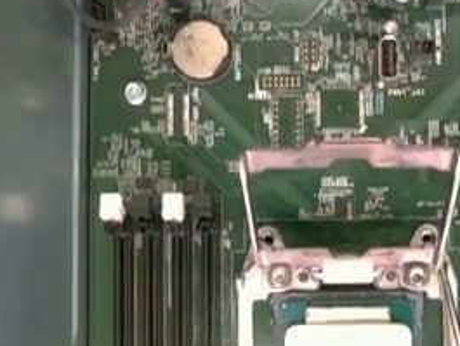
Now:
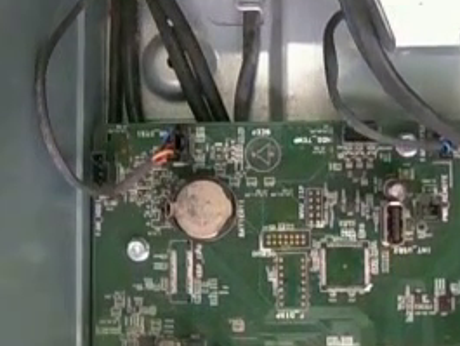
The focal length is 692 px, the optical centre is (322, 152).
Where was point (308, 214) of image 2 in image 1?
[303, 57]
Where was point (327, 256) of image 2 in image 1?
[322, 98]
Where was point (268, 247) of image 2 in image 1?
[263, 90]
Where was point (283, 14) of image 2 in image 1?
out of view
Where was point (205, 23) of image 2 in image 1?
out of view
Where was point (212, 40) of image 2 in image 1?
out of view
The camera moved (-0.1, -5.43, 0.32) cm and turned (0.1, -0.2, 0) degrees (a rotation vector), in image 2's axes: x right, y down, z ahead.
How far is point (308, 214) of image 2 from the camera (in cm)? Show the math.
Match in image 1: (303, 57)
Lens distortion: small
With the camera's turn undone = (303, 57) rotated by (-0.1, 0.2, 0) degrees = (305, 58)
Shift in y = 58 - 214 = -156 px
Pixels from centre = 58 - 152 = -94 px
Depth = (focal length * move down - pixels from centre * move ahead) / shift = (692 * (-5.43) - (-94) * 0.32) / (-156) = (-3757.56 - (-30.08)) / (-156) = -3727.48 / (-156) = 23.9 cm
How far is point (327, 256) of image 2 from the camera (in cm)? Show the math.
Match in image 1: (322, 98)
Lens distortion: small
With the camera's turn undone = (322, 98) rotated by (-0.1, 0.2, 0) degrees = (324, 99)
Shift in y = 99 - 256 = -157 px
Pixels from centre = 99 - 152 = -53 px
Depth = (focal length * move down - pixels from centre * move ahead) / shift = (692 * (-5.43) - (-53) * 0.32) / (-157) = (-3757.56 - (-16.96)) / (-157) = -3740.6 / (-157) = 23.8 cm
